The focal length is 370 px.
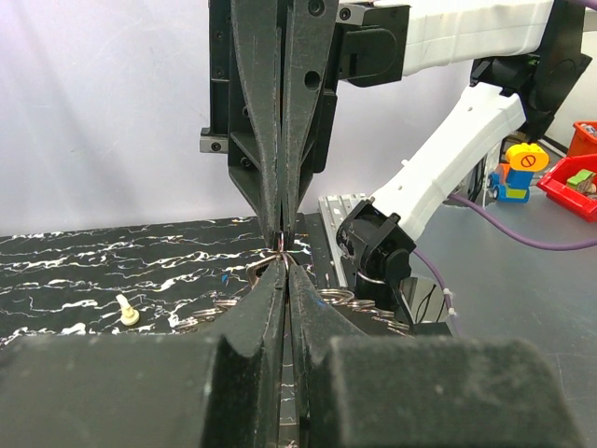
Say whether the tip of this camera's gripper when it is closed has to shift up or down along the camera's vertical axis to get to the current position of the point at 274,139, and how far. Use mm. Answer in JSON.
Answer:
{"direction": "up", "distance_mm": 58}

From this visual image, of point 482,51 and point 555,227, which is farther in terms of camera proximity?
point 555,227

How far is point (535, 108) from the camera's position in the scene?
1.326 ft

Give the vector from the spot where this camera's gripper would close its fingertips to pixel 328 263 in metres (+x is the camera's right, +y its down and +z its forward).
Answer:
(0.063, 0.043, 0.457)

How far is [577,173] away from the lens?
69.9 cm

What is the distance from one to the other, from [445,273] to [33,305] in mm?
635

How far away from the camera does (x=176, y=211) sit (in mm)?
739

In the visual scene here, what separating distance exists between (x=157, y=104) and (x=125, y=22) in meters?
0.124

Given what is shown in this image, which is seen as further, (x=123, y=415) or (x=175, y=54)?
(x=175, y=54)

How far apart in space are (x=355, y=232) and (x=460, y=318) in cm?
19.9

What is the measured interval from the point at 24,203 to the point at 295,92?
2.478 feet

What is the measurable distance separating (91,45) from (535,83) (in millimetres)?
602

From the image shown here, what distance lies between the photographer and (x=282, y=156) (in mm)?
168

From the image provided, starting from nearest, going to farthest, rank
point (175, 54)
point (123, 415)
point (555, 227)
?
point (123, 415)
point (175, 54)
point (555, 227)

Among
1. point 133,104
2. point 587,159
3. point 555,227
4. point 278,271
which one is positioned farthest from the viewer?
point 587,159

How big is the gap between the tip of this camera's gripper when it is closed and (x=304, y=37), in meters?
0.109

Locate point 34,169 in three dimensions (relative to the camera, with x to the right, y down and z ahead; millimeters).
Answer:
(-476, -107, 670)

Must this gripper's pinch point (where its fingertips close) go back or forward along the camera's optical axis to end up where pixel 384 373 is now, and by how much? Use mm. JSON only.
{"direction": "back", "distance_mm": 116}

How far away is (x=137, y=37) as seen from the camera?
1.806ft

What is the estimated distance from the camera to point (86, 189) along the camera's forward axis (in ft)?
2.295

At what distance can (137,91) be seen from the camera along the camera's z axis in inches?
23.44

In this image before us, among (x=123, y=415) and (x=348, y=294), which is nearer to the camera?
(x=123, y=415)

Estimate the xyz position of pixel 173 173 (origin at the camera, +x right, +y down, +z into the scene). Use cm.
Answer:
(-22.3, -10.2, 69.2)

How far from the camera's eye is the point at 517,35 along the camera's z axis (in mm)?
356

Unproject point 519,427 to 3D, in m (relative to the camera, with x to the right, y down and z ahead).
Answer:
(0.018, 0.016, 0.029)

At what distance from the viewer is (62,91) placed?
0.589 metres

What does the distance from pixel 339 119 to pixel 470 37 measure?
1.124 ft
